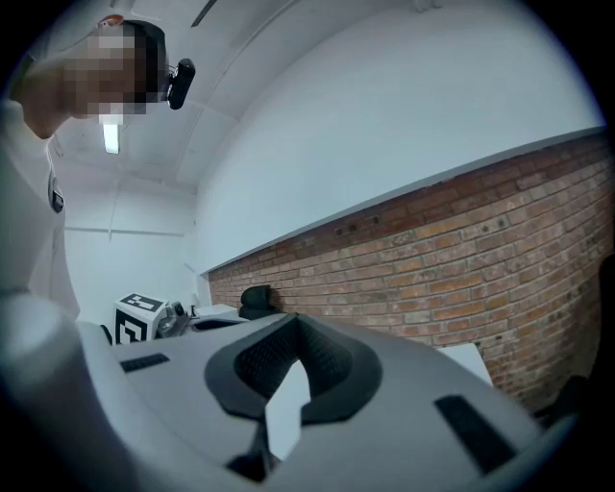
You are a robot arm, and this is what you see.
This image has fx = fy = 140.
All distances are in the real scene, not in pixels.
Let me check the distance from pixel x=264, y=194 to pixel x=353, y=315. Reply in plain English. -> 87.5 cm
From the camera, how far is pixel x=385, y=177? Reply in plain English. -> Its depth is about 47.2 cm.
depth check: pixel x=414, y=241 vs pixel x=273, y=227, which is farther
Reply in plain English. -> It's pixel x=273, y=227.
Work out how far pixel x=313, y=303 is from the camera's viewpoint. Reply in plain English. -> Its depth is about 80.6 cm.
